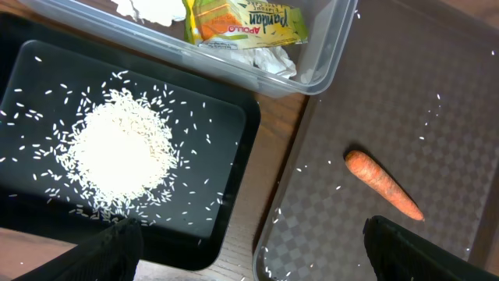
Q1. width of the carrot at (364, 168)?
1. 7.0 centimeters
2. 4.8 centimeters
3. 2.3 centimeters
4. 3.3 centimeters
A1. 3

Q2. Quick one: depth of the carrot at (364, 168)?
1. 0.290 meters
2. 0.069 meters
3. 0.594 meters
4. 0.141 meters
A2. 1

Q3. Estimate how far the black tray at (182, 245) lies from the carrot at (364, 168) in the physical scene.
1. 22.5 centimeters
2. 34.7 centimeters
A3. 1

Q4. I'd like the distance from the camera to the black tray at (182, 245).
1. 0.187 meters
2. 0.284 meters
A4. 2

